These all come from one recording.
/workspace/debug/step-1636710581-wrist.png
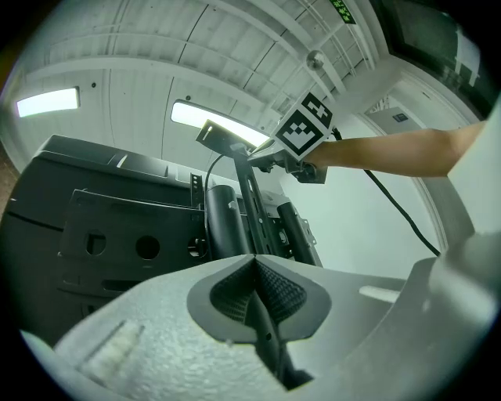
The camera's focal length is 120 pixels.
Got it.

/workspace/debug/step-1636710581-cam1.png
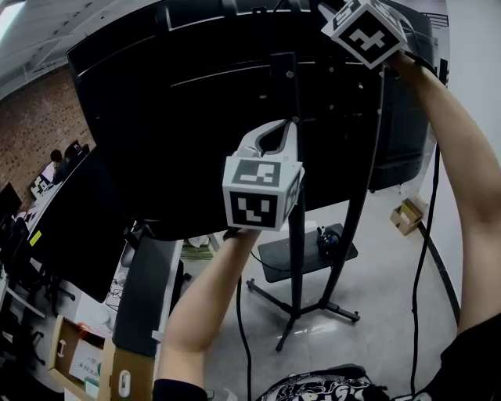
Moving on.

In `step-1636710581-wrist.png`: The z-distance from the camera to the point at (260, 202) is 305mm.
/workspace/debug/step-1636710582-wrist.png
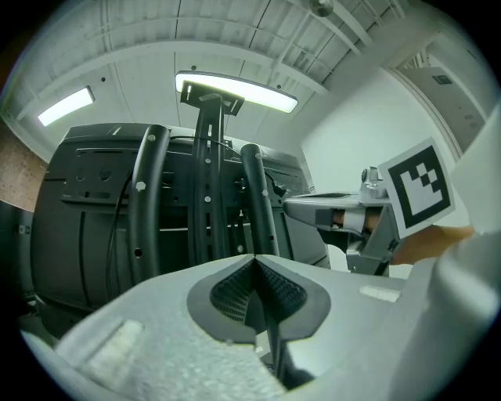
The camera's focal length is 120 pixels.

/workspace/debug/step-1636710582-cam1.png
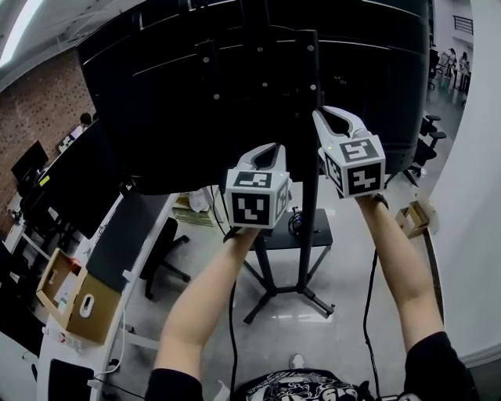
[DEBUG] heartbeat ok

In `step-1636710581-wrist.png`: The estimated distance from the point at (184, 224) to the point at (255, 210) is 159mm.
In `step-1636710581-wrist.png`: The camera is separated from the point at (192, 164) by 1722mm.
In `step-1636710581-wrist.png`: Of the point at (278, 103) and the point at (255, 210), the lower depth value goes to the point at (255, 210).
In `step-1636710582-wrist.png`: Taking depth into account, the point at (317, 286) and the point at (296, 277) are 15mm apart.
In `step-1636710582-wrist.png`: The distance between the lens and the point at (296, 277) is 62mm.
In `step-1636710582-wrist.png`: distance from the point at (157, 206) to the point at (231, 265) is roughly 147mm
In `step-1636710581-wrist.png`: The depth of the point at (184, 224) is 154mm.
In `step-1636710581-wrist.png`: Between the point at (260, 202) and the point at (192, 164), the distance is 1803mm.
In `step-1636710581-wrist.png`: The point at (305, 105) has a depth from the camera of 118mm.
